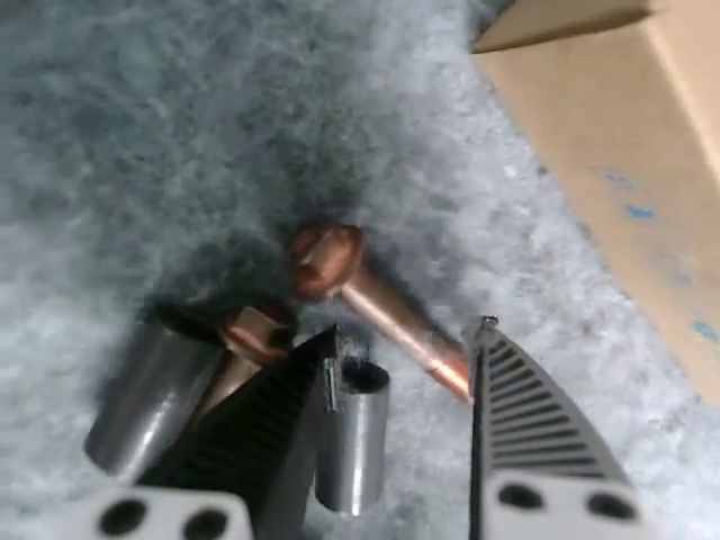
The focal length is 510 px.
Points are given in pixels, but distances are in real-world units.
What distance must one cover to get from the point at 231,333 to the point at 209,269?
0.83 inches

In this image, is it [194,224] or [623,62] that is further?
[194,224]

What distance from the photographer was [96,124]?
0.110m

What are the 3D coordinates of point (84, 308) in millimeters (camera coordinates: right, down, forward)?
(-64, 9, 120)

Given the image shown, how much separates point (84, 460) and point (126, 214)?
0.066 meters

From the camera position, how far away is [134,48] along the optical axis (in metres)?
0.108

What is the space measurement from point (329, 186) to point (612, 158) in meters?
0.068

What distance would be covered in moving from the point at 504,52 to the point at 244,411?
9.8 cm

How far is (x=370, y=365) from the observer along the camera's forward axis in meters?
0.142

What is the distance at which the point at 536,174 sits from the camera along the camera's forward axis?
0.144 meters

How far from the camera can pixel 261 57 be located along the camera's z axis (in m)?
0.115

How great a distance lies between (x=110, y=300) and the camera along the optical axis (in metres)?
0.121

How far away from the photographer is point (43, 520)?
13.2 centimetres

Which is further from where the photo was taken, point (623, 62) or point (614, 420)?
point (614, 420)

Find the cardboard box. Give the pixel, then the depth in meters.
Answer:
(631, 169), 0.118 meters

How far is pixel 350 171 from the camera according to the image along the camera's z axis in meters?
0.128

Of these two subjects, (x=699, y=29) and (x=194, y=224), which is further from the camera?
(x=194, y=224)

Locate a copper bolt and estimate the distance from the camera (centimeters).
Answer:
(378, 297), 12.9 centimeters

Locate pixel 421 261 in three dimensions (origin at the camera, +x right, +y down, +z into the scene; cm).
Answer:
(1.7, -0.2, 14.1)

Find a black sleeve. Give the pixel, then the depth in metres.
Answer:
(352,444), 0.134 metres
